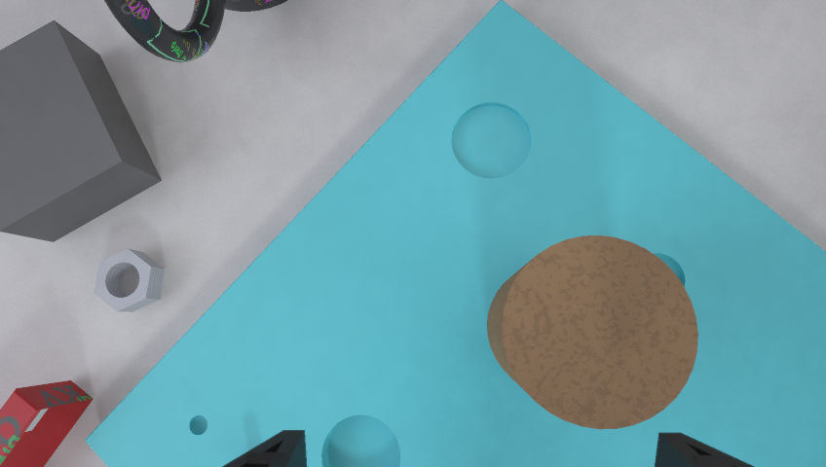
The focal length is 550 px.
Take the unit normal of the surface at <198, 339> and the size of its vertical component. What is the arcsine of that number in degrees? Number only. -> 90
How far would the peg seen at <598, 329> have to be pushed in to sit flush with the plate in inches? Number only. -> 2.4
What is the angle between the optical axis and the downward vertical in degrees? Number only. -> 10
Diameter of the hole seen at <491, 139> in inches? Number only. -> 1.1
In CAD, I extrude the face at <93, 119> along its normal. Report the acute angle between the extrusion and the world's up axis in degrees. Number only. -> 1
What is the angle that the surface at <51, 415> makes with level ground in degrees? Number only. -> 90
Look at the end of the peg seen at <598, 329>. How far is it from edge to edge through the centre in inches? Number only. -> 1.6
